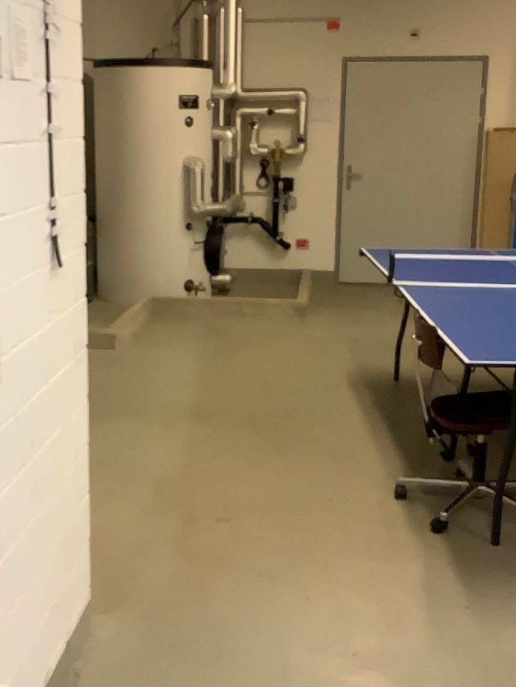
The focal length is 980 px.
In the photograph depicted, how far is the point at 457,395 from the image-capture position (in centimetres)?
388

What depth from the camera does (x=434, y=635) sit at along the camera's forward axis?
3013 mm

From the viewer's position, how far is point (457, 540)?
3.65 m

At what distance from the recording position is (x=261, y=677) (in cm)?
276

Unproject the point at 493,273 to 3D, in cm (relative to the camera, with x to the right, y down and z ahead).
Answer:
(107, -32, 449)

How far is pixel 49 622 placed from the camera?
2.36 metres

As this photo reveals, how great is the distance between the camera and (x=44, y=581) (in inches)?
92.1

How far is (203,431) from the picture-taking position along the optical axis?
4.74 metres

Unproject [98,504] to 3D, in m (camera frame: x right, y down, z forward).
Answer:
(-0.63, 0.64, 3.87)

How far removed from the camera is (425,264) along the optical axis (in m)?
4.63

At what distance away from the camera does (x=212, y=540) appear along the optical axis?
3.61 m
